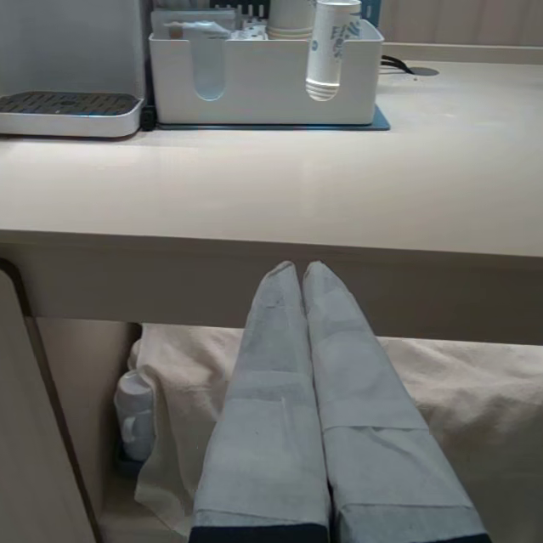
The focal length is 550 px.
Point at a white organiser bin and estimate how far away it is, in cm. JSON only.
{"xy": [254, 79], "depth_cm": 67.7}
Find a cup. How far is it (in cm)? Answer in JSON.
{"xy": [337, 24], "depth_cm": 65.2}
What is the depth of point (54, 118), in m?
0.661
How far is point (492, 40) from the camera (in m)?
1.003
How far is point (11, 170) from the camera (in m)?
0.602
